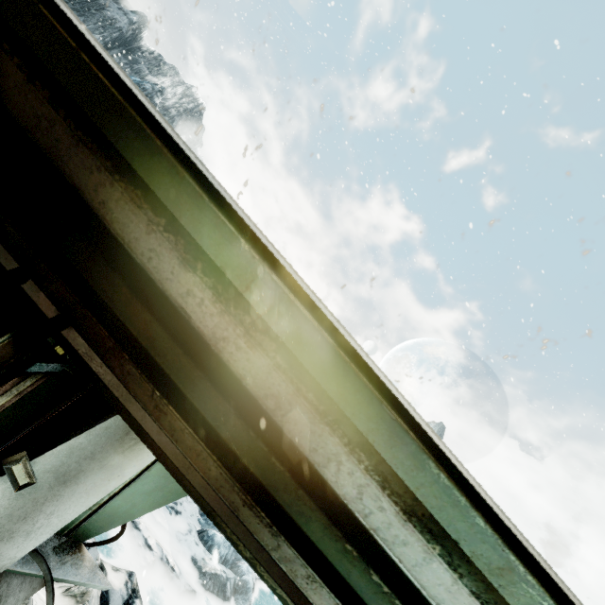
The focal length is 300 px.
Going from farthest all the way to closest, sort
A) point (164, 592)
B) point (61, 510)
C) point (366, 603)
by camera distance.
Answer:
point (164, 592)
point (61, 510)
point (366, 603)

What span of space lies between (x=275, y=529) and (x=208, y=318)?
530 millimetres

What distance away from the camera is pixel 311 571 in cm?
71

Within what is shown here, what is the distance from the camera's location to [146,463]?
1187mm

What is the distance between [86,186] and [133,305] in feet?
0.83

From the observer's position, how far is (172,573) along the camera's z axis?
7863 millimetres

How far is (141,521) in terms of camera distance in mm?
8320

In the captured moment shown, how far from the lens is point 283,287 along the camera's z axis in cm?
53

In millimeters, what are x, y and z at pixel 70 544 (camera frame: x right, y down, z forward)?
(-978, 1018, 1274)

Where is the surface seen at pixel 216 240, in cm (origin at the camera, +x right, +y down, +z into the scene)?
(-15, -11, 54)

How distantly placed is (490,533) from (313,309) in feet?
1.65

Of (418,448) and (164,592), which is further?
(164,592)

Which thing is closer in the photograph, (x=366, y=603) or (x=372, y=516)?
(x=372, y=516)

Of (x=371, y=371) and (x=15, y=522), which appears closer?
(x=371, y=371)

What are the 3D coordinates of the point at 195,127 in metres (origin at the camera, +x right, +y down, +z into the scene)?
(-17.53, -28.66, 49.44)

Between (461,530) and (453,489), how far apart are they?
9cm

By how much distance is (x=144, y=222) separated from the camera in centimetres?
59

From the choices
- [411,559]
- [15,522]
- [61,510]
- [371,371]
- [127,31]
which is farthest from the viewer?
[127,31]

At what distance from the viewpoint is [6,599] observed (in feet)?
3.73

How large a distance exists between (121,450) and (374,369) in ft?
3.50

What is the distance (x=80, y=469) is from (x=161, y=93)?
44.5 metres

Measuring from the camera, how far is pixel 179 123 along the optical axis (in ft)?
148

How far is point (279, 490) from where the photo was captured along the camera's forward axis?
670mm
